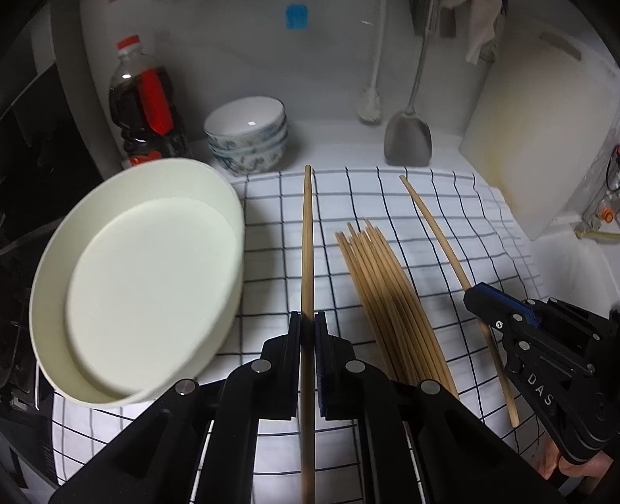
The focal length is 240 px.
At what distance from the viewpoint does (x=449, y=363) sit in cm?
20.4

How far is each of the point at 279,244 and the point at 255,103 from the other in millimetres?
225

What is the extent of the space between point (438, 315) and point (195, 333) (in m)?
0.249

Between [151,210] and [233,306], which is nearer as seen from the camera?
[233,306]

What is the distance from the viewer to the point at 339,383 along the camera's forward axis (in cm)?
7.2

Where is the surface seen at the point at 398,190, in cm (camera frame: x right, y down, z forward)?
(12.9, -9.0, 33.2)

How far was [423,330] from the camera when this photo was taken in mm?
222

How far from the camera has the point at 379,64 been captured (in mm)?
304

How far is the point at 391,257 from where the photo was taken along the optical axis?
0.894 ft

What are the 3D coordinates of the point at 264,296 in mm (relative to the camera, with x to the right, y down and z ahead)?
(-46, 46, 244)

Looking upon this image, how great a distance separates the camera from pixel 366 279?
0.839 ft

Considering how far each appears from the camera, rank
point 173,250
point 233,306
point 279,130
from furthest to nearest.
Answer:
point 279,130 > point 173,250 > point 233,306

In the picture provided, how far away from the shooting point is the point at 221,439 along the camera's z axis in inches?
1.71

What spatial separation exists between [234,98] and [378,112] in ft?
0.813

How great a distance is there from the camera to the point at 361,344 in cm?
21.9

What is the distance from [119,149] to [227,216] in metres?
0.323

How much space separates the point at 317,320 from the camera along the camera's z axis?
4.52 inches

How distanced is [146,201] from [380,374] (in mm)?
351

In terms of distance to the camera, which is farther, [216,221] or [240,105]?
[240,105]

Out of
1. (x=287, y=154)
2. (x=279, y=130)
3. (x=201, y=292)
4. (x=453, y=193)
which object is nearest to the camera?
(x=201, y=292)

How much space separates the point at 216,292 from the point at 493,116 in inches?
22.04

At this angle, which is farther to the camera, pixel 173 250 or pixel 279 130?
pixel 279 130

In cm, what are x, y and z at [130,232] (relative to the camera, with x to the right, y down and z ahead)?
(-23.7, -2.8, 25.7)
